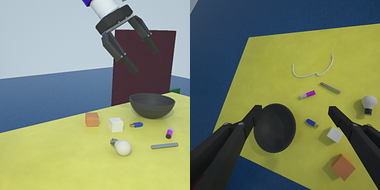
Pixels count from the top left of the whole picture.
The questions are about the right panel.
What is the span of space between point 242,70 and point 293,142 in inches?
15.72

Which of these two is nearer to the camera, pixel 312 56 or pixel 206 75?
pixel 312 56

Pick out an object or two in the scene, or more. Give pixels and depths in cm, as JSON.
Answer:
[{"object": "bowl", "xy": [275, 128], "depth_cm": 34.7}, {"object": "cube", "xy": [335, 134], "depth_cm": 25.1}, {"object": "bulb", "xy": [369, 104], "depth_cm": 24.2}, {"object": "plug", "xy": [312, 123], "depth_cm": 29.9}, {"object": "battery", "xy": [307, 94], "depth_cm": 32.6}, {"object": "block", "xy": [342, 167], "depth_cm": 22.9}]

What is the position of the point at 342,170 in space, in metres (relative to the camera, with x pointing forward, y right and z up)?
(0.228, 0.137, -0.176)

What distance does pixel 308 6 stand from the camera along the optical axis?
1.60 metres

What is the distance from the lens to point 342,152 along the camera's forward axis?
0.26 metres

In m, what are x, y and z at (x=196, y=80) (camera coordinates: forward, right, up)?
(2.196, -1.808, 0.303)

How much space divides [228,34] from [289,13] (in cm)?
139.2

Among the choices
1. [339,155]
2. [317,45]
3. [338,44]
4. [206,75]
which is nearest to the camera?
[339,155]

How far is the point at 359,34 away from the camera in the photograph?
1.084 feet

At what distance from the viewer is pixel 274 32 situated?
5.647ft

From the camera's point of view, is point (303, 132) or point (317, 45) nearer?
point (303, 132)

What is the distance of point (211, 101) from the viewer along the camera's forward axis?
71.58 inches

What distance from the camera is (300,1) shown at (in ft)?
5.60

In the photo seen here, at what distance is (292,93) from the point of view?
0.36m

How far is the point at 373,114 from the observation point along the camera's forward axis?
0.25 m

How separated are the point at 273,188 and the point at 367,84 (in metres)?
1.31

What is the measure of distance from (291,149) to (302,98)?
0.17 meters
